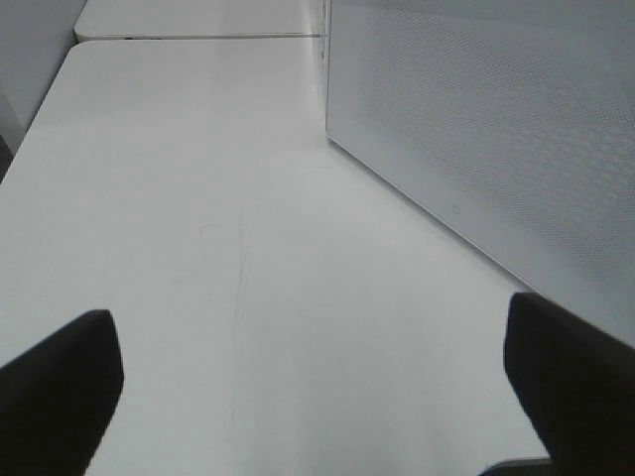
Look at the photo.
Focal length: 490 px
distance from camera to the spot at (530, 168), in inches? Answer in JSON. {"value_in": 13.8}
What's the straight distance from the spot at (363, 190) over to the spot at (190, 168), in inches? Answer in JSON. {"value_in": 7.3}
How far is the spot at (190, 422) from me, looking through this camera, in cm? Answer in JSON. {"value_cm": 35.1}
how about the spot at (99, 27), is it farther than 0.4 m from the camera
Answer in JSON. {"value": true}
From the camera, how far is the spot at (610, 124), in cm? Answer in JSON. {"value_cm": 29.0}
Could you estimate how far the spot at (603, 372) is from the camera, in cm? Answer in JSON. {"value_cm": 8.5}
